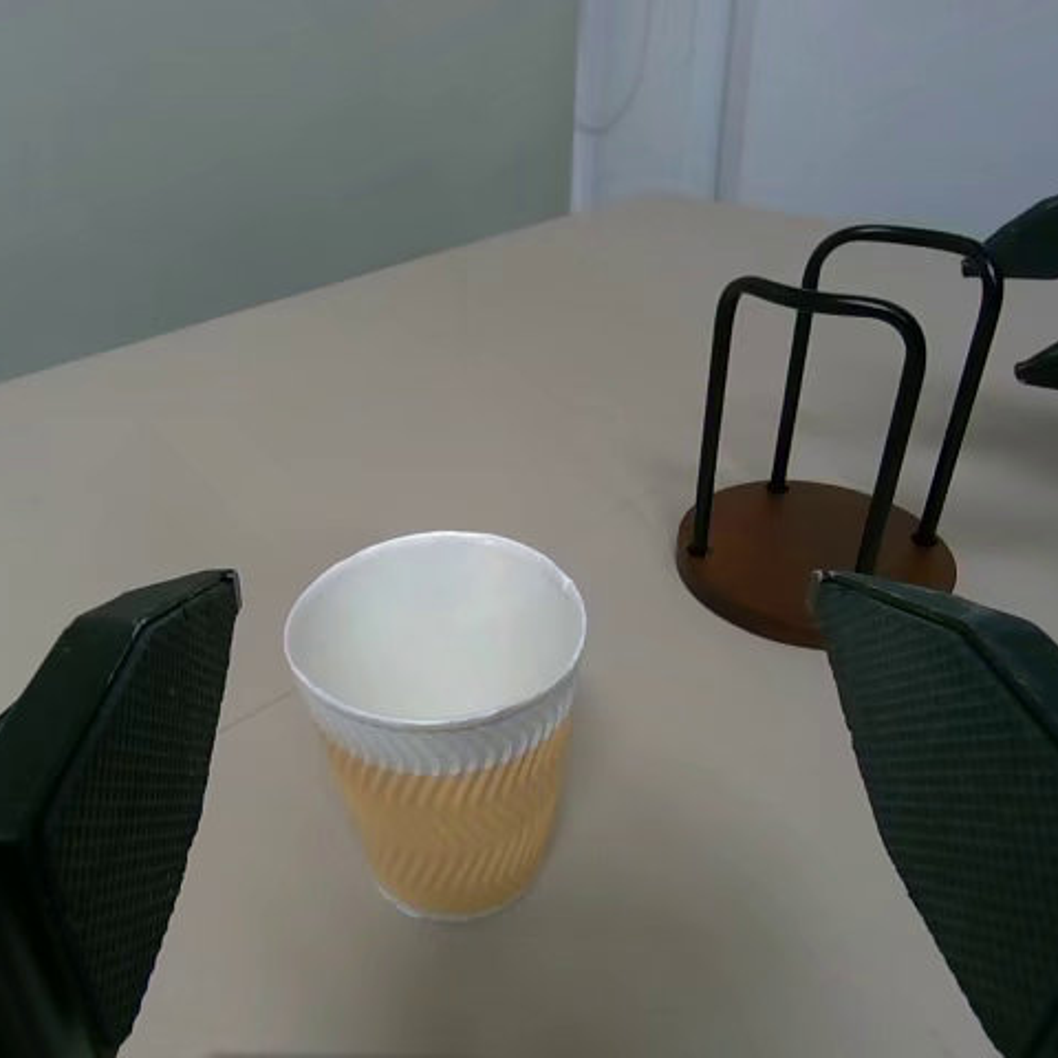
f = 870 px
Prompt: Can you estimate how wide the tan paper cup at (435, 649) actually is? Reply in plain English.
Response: To fit around the tan paper cup at (435, 649), the fingers should spread 5.8 centimetres.

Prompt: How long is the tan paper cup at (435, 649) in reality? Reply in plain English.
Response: Lengthwise, the tan paper cup at (435, 649) comes in at around 9.9 centimetres.

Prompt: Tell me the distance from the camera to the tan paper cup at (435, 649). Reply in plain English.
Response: In this image, the depth of the tan paper cup at (435, 649) is roughly 23.7 centimetres.

